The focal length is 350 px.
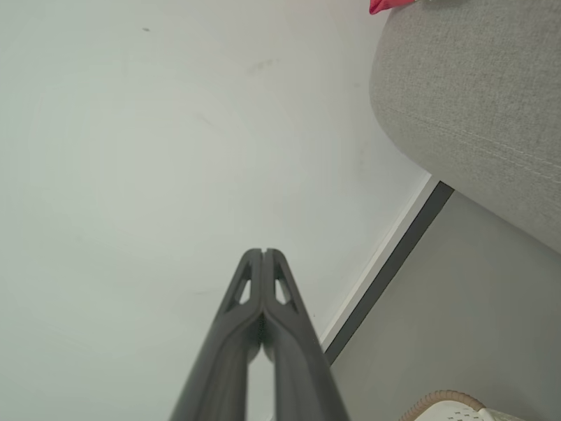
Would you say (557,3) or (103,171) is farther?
(103,171)

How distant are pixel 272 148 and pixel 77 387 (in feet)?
2.274

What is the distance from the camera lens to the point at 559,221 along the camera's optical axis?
204 mm

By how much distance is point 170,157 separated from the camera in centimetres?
55.5

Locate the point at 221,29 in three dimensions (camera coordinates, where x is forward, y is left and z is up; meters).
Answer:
(0.497, 0.085, 0.258)

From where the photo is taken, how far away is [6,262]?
0.573 m

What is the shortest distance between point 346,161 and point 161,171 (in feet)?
1.051

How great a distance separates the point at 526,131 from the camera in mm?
206

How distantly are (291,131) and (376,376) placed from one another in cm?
52.2

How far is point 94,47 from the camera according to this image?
0.475 metres

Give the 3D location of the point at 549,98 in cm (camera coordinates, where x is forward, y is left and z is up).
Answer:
(19.0, -14.7, 6.1)

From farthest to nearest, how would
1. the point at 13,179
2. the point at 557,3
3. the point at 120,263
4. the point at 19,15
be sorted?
the point at 120,263 → the point at 13,179 → the point at 19,15 → the point at 557,3

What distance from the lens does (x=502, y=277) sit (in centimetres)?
52.9

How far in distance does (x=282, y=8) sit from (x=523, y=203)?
42.4 centimetres

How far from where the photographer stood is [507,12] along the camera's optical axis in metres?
0.222

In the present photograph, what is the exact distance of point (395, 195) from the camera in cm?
66.4

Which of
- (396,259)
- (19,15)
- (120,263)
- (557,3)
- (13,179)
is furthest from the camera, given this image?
(396,259)

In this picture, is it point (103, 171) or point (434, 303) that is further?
point (434, 303)

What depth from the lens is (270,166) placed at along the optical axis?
1.947 feet

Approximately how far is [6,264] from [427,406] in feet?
2.341

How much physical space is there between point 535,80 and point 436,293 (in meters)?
0.509

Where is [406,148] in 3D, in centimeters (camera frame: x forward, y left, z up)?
(39.5, -14.1, 7.0)
